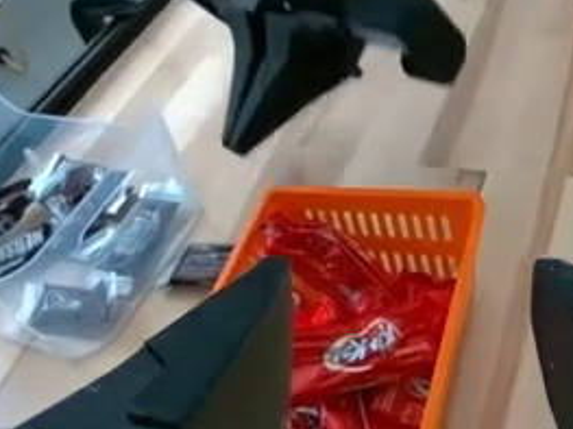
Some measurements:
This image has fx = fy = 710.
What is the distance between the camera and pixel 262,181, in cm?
Roughly 45.7 centimeters.
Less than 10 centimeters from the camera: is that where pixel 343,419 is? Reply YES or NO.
NO
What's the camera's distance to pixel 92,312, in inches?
About 15.7 inches.
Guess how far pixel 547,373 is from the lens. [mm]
It's 97 millimeters away.
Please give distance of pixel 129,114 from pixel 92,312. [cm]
Approximately 21.6 centimeters.
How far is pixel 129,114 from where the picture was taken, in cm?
It's roughly 56.8 centimeters from the lens.
